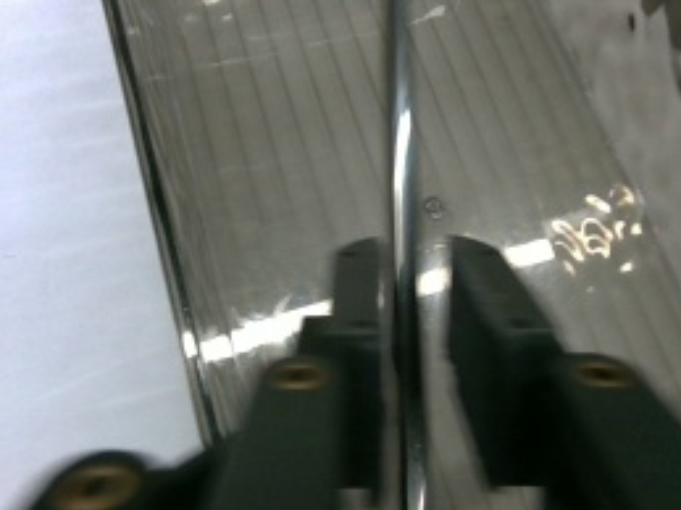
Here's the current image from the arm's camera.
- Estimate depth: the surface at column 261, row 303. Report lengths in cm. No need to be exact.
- 18 centimetres
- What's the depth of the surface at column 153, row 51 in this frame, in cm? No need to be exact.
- 21 centimetres
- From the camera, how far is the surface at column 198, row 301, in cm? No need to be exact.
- 18 centimetres
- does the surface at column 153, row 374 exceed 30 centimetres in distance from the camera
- No
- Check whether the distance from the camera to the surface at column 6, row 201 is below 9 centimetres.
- No
